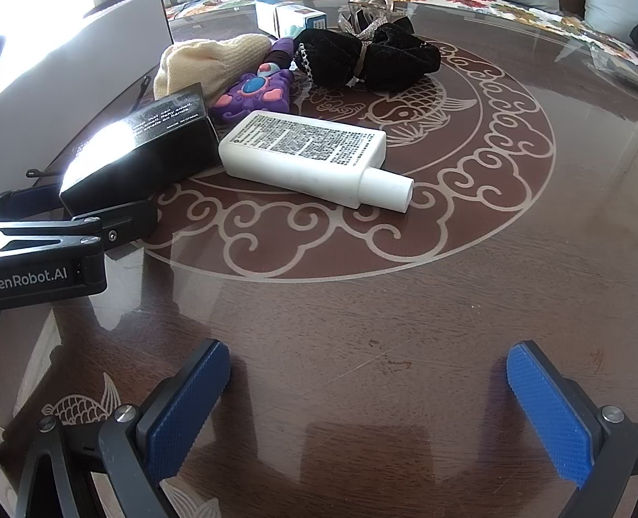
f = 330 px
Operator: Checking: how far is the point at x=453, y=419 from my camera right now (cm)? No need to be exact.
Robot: 10 cm
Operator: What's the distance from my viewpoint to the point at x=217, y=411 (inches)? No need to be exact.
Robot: 4 in
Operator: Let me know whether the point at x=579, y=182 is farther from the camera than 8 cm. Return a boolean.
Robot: True
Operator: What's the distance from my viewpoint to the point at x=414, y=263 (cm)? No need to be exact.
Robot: 13 cm
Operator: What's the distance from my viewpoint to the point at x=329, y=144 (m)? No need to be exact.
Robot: 0.16 m
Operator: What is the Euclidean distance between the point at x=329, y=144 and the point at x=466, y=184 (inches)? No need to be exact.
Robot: 3 in
